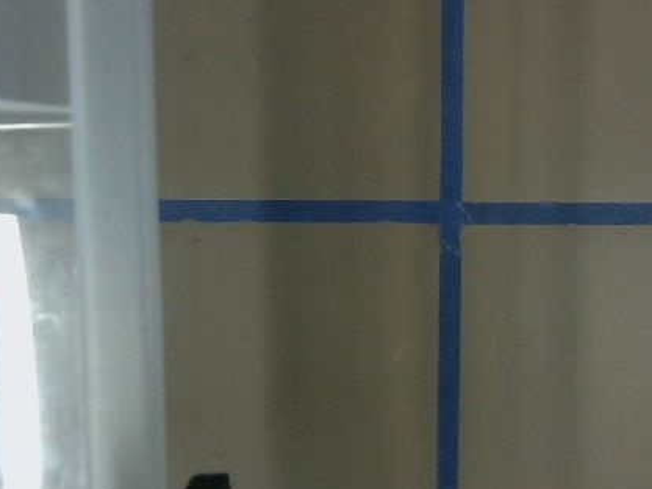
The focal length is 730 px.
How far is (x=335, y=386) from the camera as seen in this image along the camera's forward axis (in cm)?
33.0

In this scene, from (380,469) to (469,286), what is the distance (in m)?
0.093

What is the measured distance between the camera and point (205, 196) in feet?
1.056

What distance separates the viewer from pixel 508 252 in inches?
12.53

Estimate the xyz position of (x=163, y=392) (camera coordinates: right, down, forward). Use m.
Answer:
(-0.072, 0.066, 0.334)

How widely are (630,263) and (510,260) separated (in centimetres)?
5.5

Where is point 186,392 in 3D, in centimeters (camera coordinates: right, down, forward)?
(-6.2, 6.6, 33.4)

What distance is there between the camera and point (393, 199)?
31.8 centimetres

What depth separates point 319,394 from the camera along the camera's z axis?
331mm

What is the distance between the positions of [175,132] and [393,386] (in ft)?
0.484

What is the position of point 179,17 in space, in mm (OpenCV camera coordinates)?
(-62, -96, 312)

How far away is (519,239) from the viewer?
0.317 meters

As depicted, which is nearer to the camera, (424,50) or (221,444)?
(424,50)

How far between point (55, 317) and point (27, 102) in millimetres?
93

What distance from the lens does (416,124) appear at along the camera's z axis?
31.3cm

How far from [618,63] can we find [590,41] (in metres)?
0.016

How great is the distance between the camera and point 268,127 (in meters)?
0.316

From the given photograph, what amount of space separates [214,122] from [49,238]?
0.286 feet

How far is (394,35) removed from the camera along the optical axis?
0.309 metres

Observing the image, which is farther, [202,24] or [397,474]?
[397,474]

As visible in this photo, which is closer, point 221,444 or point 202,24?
point 202,24
